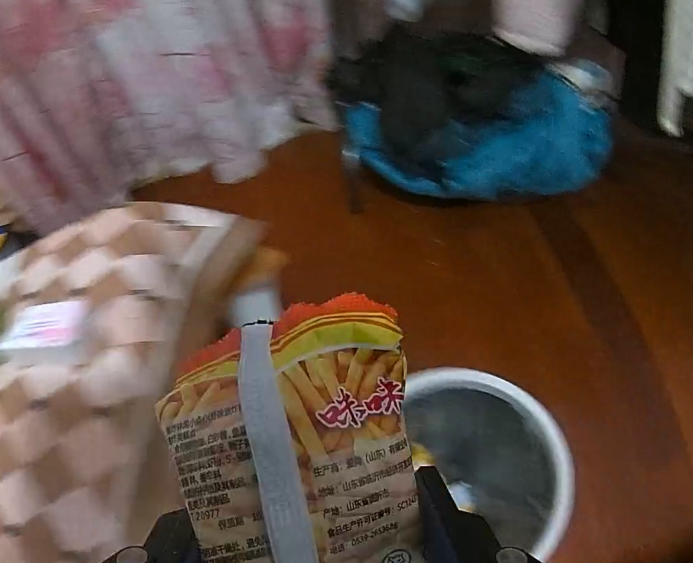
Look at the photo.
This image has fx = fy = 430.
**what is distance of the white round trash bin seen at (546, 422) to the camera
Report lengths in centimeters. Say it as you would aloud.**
thirty-nine centimetres

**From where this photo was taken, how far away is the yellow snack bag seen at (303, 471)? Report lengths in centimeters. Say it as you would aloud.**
eight centimetres

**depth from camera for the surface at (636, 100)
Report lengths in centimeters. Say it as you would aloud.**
sixty-eight centimetres

